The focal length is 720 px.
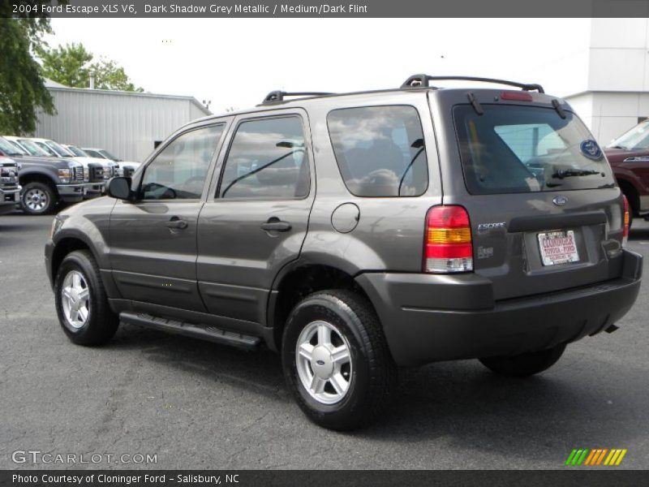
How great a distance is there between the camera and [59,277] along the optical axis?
5.95 metres

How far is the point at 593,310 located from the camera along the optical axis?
3936 millimetres

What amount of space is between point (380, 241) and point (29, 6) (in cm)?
2758

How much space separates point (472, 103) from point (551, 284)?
1038 millimetres

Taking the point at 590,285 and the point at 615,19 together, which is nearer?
the point at 590,285

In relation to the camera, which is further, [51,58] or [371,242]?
[51,58]

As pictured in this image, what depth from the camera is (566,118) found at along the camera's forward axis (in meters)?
4.32

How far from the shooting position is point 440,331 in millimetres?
3551

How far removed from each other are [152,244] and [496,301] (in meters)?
2.59

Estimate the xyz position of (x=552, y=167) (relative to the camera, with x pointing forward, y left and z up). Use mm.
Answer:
(4023, -1272, 423)

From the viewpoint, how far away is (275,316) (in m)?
4.34

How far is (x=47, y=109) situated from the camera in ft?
103

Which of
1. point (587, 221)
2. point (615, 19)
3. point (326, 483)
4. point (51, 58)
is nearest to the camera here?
point (326, 483)

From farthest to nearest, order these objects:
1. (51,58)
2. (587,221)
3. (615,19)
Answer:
(51,58) → (615,19) → (587,221)

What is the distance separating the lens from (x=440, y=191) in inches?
141

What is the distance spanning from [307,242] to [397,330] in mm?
749

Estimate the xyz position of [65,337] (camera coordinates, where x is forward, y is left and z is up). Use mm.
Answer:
(6102, 2190, -792)

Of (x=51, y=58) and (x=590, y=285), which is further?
(x=51, y=58)

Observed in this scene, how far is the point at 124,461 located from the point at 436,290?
1.76 meters

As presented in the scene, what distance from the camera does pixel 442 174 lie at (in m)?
3.61

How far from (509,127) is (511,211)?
0.56 meters

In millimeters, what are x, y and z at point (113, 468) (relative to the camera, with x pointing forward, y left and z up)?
(3504, 1021, -1092)

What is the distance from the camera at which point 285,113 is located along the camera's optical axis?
4.49 meters
